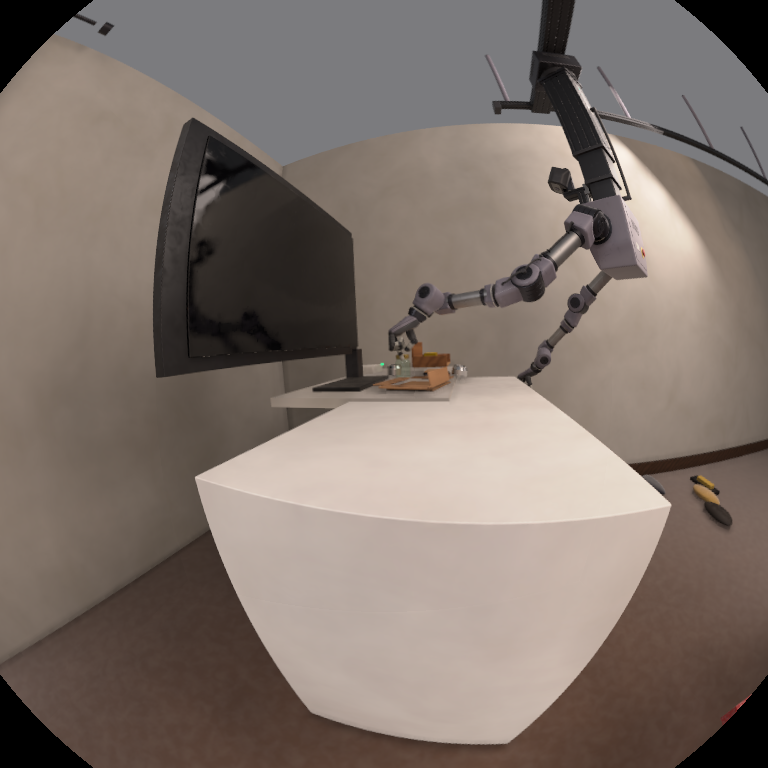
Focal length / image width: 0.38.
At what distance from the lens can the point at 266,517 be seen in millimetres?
284

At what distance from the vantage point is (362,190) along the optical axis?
1.82 metres

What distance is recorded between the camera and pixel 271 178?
2.106 ft

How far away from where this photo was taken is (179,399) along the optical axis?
4.153 ft

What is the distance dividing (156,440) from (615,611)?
5.473 ft

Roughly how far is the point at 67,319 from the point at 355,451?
4.262ft

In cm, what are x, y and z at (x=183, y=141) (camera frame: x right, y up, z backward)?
(-42.2, 51.0, -35.0)

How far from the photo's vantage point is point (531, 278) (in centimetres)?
70.3

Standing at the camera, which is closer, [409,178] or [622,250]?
[622,250]

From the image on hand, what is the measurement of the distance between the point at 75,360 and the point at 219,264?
0.93 m

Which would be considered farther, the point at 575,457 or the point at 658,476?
the point at 658,476

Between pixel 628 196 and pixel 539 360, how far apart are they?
0.88 metres

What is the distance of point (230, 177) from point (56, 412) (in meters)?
1.10

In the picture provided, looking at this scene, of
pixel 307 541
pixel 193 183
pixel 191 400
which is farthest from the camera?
pixel 191 400

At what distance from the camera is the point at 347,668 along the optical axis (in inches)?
12.08

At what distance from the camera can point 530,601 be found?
211 mm

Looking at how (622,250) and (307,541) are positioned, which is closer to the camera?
(307,541)

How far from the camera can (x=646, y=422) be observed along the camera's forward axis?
1465 millimetres

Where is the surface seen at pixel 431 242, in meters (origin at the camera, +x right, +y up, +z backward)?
(0.316, 0.940, -1.755)

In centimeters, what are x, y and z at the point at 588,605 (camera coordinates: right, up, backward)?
(22.2, -24.0, -19.2)

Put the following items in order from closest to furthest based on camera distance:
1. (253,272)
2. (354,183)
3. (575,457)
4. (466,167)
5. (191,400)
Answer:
1. (575,457)
2. (253,272)
3. (191,400)
4. (466,167)
5. (354,183)

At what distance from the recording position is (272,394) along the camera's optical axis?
207.1 centimetres

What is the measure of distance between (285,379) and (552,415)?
2.03m
